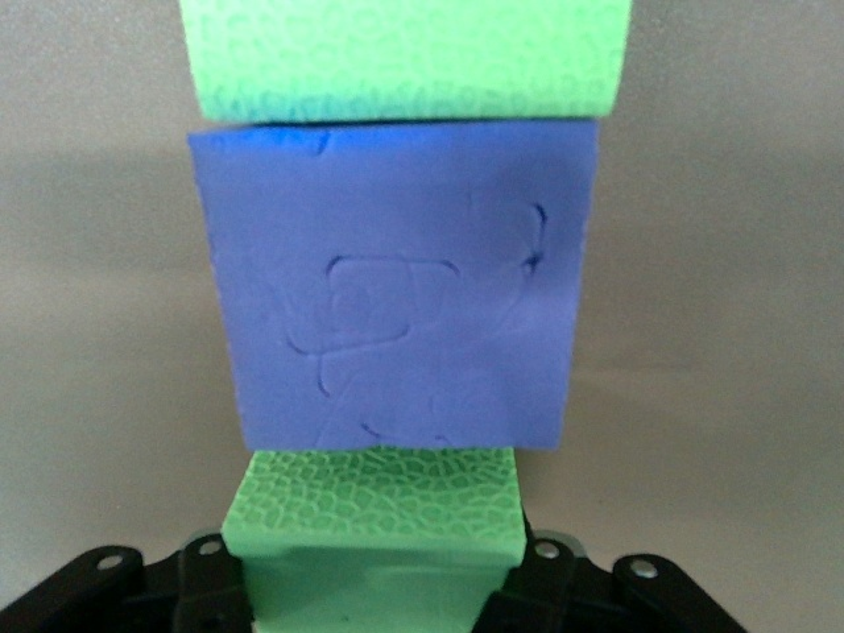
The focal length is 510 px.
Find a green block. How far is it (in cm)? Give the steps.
Pixel: (271, 60)
Endpoints: (190, 61), (621, 61)
Size in the image = 621 - 190 = 431 px
Real size ~ 5.5 cm
Depth = focal length * real size / size in the image = 510 * 5.5 / 431 = 6.5 cm
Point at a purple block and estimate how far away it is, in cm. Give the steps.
Pixel: (397, 263)
Endpoints: (219, 286), (577, 284)
Size in the image = sqrt((577 - 219)**2 + (286 - 284)**2) = 358 px
Real size ~ 5.3 cm
Depth = focal length * real size / size in the image = 510 * 5.3 / 358 = 7.6 cm
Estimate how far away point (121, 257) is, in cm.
14.6
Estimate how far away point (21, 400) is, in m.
0.170
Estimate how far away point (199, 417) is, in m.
0.169
